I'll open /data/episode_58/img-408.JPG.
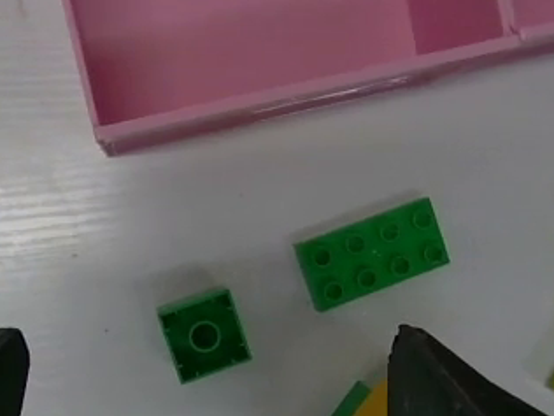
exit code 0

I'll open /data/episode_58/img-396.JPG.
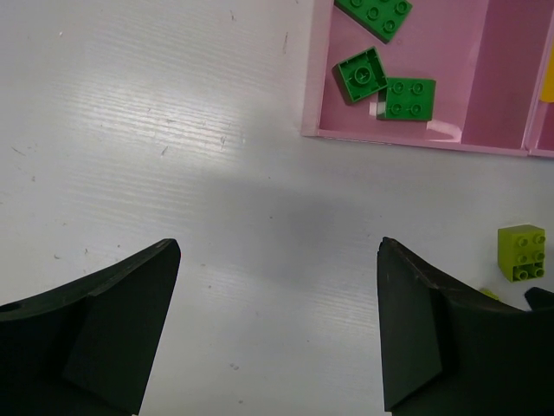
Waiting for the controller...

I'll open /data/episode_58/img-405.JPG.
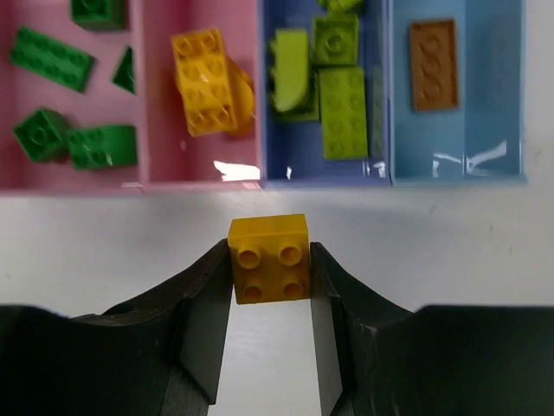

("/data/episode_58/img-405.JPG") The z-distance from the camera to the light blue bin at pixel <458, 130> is 25.6 centimeters.
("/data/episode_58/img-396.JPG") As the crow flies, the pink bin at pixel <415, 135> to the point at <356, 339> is 20.1 centimeters.
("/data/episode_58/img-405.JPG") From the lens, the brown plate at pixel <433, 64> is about 24.5 centimeters away.
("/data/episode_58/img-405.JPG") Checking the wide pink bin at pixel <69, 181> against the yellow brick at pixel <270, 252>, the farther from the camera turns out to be the wide pink bin.
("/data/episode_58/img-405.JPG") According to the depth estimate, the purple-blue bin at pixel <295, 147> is 26.8 centimeters from the camera.
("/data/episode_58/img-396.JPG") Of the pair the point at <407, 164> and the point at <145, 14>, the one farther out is the point at <407, 164>.
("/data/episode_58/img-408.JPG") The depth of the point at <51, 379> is 28.7 centimeters.
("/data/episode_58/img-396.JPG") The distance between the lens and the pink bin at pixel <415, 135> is 29.5 centimeters.
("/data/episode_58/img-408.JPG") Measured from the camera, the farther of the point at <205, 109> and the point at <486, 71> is the point at <486, 71>.
